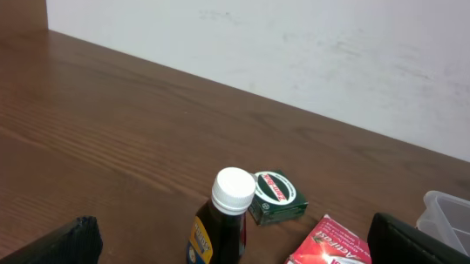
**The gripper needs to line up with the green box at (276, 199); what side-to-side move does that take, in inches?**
Something like 2.2 inches right.

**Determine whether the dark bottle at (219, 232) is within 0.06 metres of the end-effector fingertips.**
No

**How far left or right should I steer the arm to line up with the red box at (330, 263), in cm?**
It's 9.3 centimetres right.

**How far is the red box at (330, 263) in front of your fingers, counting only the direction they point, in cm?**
10.4 centimetres forward.

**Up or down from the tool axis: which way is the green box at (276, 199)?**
It's down.

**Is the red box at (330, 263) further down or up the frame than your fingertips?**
In the frame, the red box at (330, 263) appears further down.

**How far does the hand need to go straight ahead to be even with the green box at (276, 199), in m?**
I'd say 0.182 metres.

